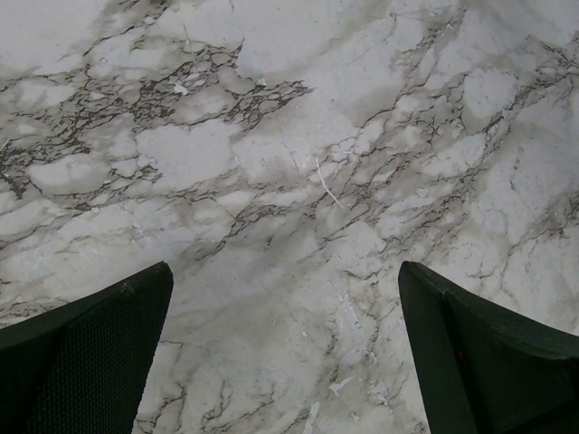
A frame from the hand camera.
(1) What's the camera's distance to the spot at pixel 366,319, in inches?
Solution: 11.0 in
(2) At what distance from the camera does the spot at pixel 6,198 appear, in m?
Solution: 0.216 m
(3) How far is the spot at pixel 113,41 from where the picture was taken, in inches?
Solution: 9.6 in
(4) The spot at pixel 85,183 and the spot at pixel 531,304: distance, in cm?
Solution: 35.8 cm
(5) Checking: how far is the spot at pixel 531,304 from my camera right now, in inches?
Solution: 13.1 in
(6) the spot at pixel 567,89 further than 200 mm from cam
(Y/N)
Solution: Y
